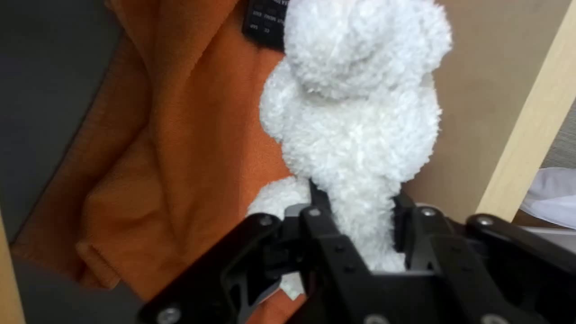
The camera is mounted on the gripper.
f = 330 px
Question: Guess how far the remote near <265, 22> is from the lens. Report lengths in inches.
Answer: 10 inches

Question: Depth estimate for the orange cloth near <198, 135>, please. Report lengths in inches.
Answer: 12 inches

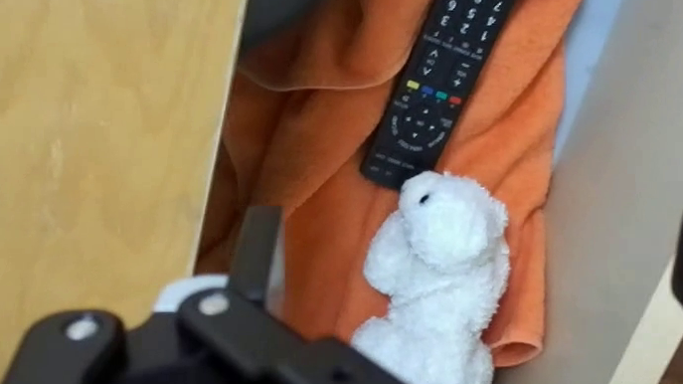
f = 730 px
Question: Guess how far the white bear near <436, 280> is from the lens. Report lengths in inches.
Answer: 19 inches

Question: Depth estimate for the orange cloth near <312, 141>, please. Report lengths in inches.
Answer: 19 inches

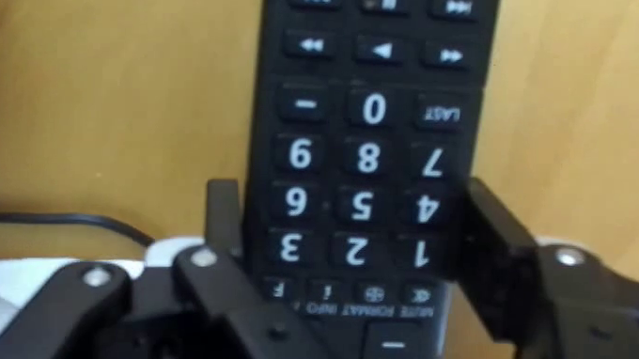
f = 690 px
Question: Guess how far the remote near <377, 66> is from the lens. Report lengths in inches.
Answer: 6 inches

Question: Depth estimate for pixel <617, 145>, please. Report lengths in inches.
Answer: 8 inches

